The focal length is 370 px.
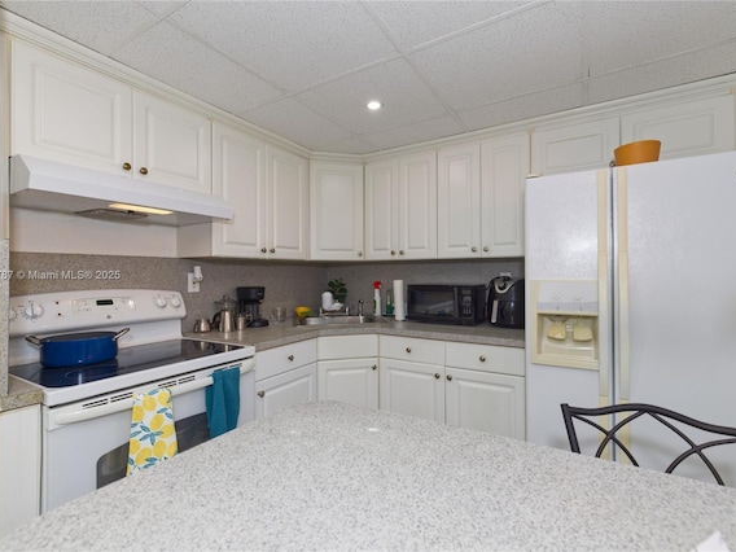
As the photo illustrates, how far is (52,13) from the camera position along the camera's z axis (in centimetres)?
131

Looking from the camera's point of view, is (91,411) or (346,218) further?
(346,218)

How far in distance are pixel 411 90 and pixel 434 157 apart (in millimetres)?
747

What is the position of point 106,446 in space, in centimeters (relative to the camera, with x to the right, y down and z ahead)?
(-92, 60, 131)

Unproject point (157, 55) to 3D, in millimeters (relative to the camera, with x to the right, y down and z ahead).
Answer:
(-884, -927, 1560)

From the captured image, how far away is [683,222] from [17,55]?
2.55m

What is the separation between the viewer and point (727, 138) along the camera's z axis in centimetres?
175

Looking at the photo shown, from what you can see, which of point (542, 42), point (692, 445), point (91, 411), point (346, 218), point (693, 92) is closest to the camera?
point (692, 445)

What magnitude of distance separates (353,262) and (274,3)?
207cm

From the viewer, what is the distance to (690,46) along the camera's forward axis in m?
1.51

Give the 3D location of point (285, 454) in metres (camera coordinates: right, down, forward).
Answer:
(-0.17, 0.36, 0.75)

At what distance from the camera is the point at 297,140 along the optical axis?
8.27ft

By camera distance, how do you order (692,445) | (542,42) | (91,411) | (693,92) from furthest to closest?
(693,92) → (542,42) → (91,411) → (692,445)

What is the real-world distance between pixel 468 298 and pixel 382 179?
108 cm

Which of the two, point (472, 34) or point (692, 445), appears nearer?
point (692, 445)

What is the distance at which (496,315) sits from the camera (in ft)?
7.67

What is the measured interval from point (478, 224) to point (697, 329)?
1.24m

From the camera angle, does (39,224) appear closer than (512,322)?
Yes

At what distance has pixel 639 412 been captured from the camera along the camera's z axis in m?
0.97

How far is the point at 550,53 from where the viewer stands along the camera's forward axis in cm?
156

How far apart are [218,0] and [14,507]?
5.68ft

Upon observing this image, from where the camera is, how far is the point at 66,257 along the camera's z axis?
5.68ft

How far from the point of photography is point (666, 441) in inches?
56.6
